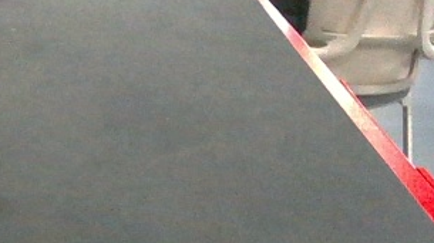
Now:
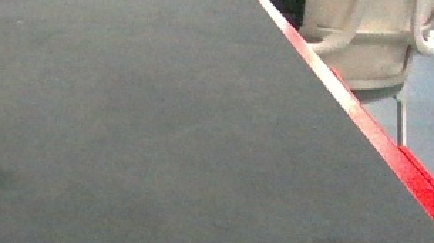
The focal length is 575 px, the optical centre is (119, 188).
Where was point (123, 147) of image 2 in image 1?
[120, 169]
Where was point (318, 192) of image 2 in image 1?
[332, 222]
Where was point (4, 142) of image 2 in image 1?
out of view
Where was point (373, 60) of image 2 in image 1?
[379, 65]
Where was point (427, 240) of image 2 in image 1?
out of view
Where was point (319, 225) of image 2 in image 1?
out of view
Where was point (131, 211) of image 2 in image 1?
out of view
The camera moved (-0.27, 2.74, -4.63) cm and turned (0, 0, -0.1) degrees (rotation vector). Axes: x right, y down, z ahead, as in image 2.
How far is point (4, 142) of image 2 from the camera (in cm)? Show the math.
Same point in image 1: out of view, so can't triangulate
Depth by eye ≈ 65.1 cm
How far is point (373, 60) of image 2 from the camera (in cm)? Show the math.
Same point in image 1: (379, 65)
Lens distortion: small
Without the rotation = (379, 65) rotated by (0, 0, 0.1) degrees = (379, 65)
Disparity in x = 379 − 373 = 6 px, too small to triangulate
Depth by eye ≈ 176.2 cm
